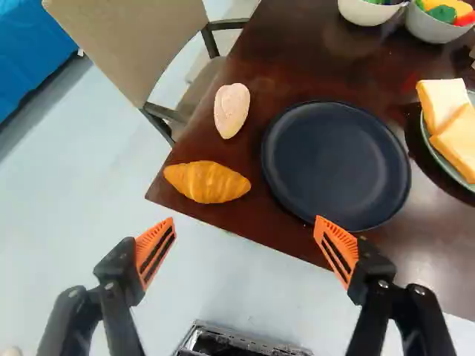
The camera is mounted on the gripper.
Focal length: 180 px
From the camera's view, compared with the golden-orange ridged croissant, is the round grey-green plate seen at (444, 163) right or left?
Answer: Right
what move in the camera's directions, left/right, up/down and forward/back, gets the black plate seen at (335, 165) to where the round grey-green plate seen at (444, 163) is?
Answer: Right 18.9 cm, then up 0.2 cm, then back 1.4 cm
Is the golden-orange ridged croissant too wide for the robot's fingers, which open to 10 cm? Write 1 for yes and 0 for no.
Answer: 0
